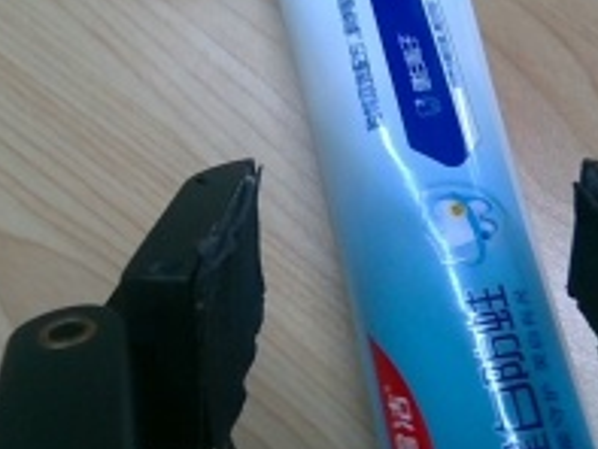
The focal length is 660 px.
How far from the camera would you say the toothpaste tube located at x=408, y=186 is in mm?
129

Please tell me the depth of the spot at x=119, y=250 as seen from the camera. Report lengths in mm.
164

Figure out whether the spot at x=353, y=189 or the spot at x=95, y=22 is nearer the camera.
spot at x=353, y=189

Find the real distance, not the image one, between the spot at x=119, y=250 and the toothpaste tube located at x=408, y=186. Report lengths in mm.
74

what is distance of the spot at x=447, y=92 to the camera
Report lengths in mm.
133

